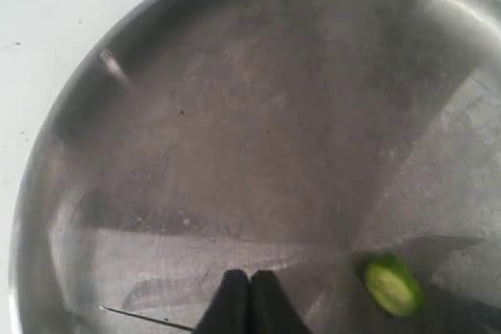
<question>I need the width of the cut slice. (Unit: inches) Return JSON.</question>
<answer>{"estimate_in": 0.7}</answer>
